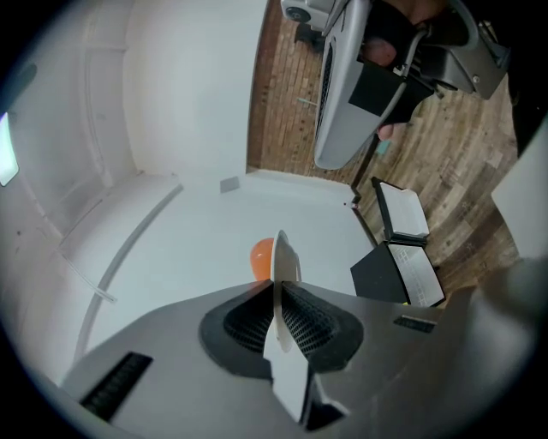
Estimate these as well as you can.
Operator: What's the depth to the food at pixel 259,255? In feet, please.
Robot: 0.5 ft.
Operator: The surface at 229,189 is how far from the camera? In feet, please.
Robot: 4.4 ft.
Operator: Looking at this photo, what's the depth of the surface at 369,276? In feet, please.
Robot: 2.1 ft.
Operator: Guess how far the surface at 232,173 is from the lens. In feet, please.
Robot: 4.4 ft.
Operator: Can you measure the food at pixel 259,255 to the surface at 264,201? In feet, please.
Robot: 3.8 ft.
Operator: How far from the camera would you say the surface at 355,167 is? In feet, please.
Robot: 4.5 ft.
